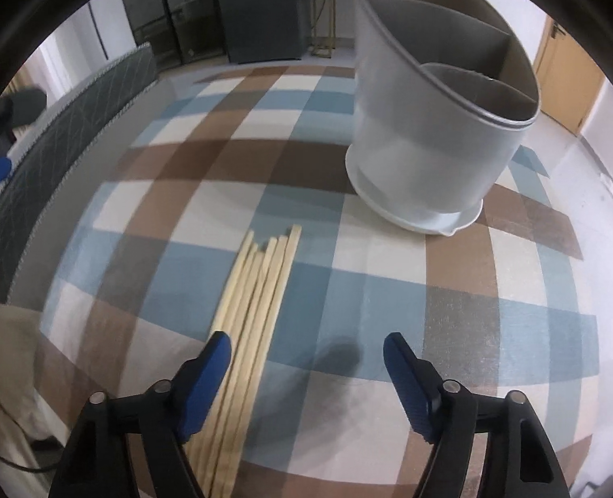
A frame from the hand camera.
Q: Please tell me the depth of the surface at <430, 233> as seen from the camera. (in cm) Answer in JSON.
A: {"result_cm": 15}
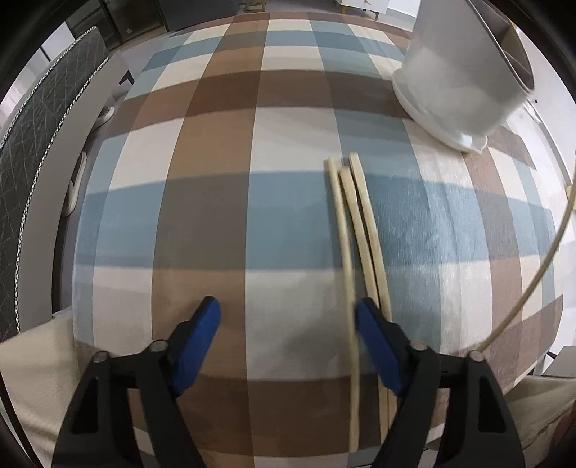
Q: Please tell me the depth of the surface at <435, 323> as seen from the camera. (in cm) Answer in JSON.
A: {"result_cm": 11}
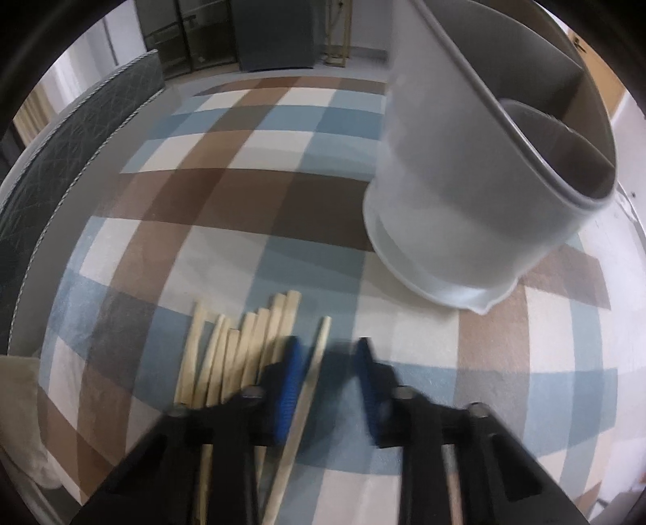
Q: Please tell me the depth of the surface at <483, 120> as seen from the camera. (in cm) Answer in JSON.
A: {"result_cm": 4}
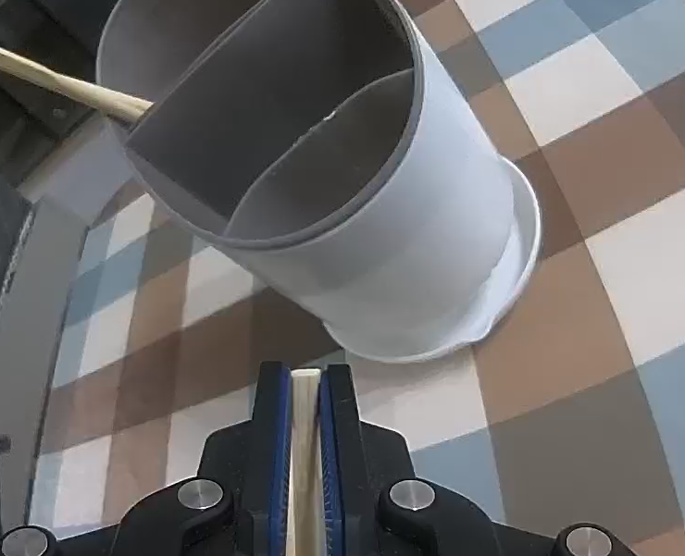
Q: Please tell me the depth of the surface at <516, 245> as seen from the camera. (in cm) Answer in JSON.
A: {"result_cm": 22}
